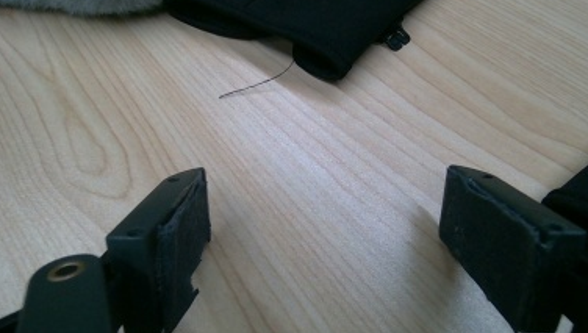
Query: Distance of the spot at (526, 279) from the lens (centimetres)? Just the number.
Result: 6.0
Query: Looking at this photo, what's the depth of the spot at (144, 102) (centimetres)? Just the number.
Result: 13.0
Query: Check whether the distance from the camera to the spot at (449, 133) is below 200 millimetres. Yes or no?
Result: Yes.
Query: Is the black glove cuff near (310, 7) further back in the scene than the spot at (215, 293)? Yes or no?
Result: Yes.
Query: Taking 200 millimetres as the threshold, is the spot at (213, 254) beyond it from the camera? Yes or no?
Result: No.
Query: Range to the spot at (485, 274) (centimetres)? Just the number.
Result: 7.2
